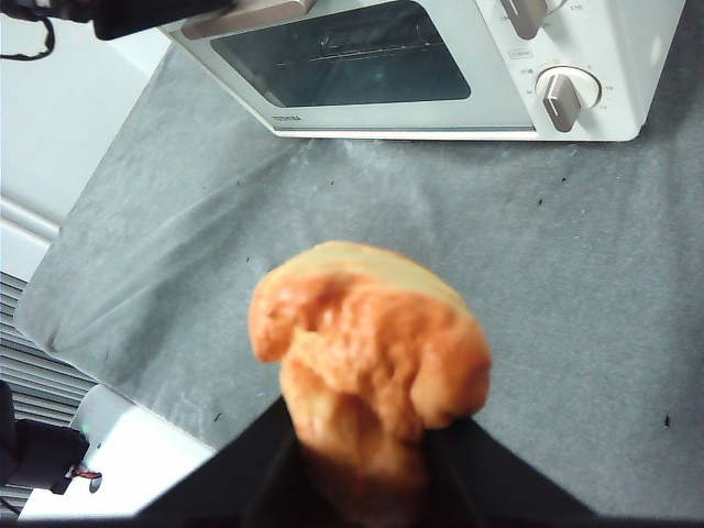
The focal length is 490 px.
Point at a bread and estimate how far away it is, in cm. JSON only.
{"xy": [380, 347], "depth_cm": 8.3}
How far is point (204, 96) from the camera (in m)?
0.76
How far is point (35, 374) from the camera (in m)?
1.42
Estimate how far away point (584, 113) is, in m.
0.30
